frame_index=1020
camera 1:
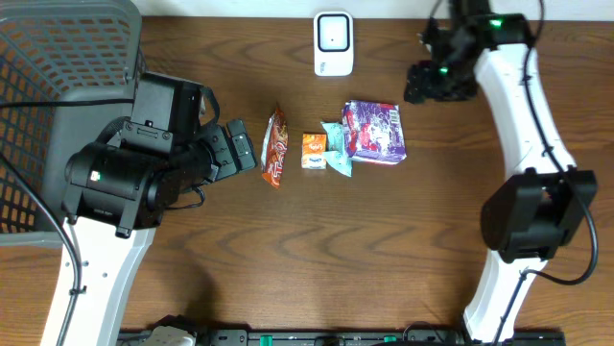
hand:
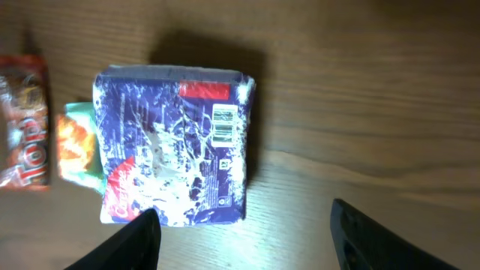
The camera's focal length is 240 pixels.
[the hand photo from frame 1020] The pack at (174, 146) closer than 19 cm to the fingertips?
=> yes
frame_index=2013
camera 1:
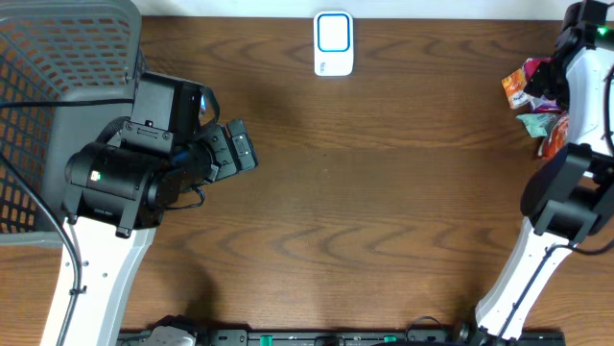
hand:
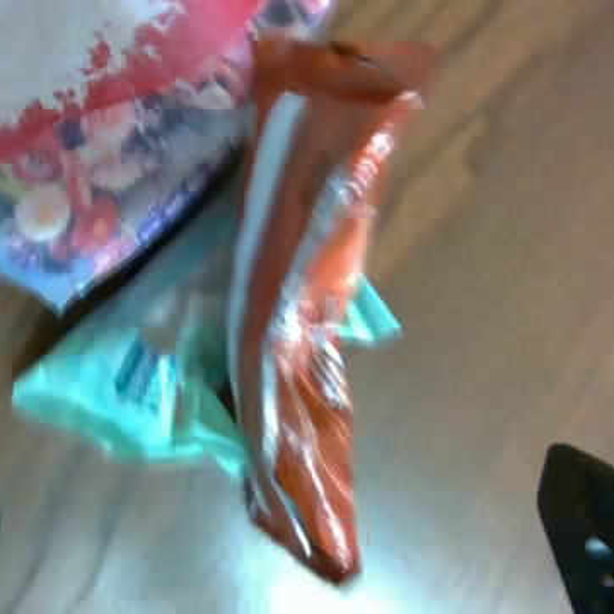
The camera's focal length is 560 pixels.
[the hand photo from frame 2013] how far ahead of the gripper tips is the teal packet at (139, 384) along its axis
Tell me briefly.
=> The teal packet at (139, 384) is 6.7 cm ahead.
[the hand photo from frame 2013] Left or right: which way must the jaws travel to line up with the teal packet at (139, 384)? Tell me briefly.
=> Going by the photo, left.
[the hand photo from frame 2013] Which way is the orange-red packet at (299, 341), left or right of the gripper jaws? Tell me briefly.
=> Right, I think.
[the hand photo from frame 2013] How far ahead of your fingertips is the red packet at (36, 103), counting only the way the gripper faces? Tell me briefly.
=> Close to 7.1 cm.
